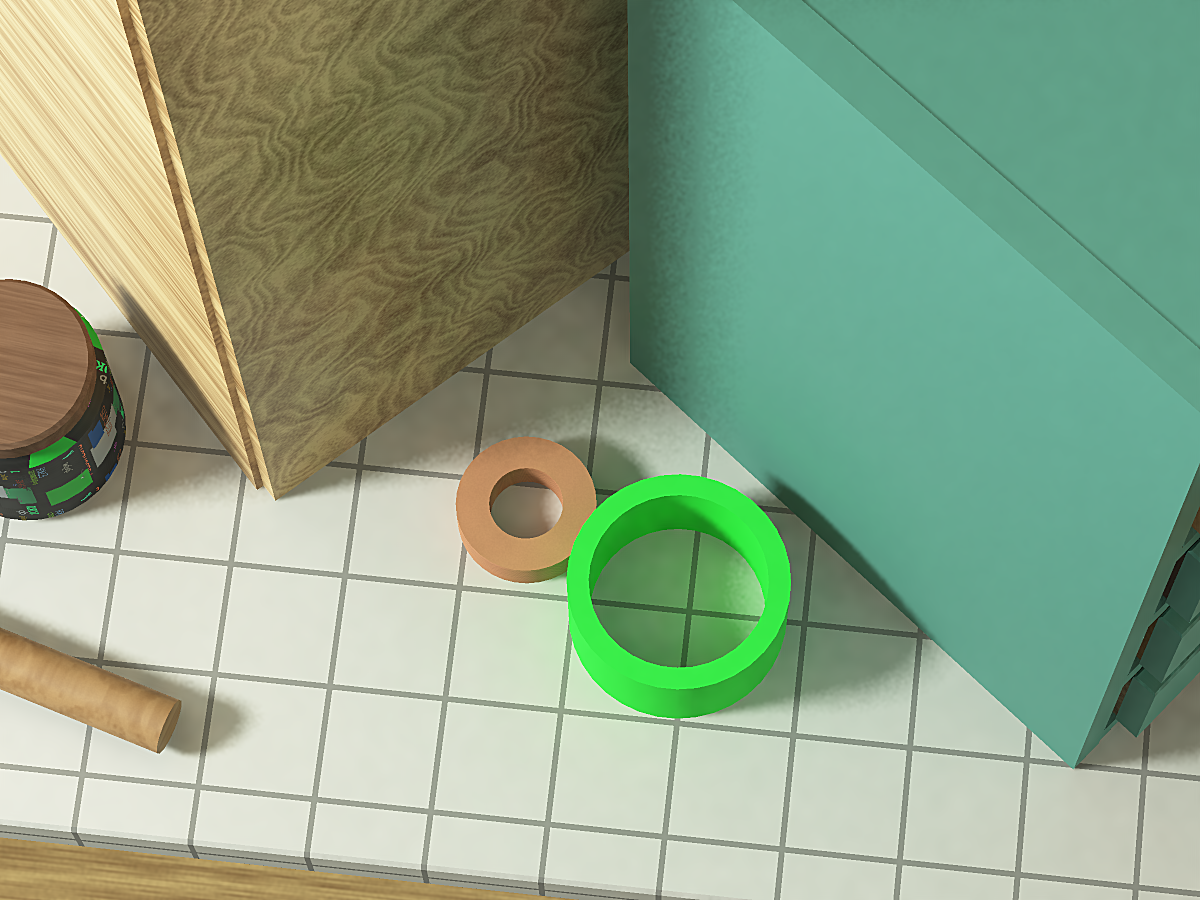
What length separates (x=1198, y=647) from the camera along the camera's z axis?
1672 millimetres

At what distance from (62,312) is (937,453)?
1.282 ft

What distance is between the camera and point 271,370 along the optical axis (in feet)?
5.41

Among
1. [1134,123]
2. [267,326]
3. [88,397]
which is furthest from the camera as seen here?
[88,397]

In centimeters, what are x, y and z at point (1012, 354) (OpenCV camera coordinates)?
(14.3, -3.3, 141.1)

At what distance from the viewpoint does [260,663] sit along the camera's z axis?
69.36 inches

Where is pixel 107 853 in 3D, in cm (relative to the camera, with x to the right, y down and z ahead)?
(-32.6, 26.7, 270.5)

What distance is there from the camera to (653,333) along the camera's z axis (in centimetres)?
174.0

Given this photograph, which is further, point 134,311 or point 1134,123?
point 134,311

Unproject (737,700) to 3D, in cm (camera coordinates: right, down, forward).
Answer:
(5.9, 10.8, 175.3)

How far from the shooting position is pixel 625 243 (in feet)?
5.93

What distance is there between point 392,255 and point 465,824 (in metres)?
0.26

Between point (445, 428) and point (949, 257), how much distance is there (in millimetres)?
452

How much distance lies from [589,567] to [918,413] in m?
0.23

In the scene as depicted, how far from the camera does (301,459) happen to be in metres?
1.76

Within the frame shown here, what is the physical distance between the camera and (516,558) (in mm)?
1756

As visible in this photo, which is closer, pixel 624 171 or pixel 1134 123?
pixel 1134 123

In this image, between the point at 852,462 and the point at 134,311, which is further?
the point at 134,311

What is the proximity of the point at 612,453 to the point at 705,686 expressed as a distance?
5.26 inches

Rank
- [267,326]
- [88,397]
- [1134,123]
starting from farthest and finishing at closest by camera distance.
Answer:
[88,397] > [267,326] > [1134,123]

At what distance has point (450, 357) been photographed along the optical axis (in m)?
1.78

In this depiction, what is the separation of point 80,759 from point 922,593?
1.203 feet

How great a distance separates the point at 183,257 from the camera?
1.54 m
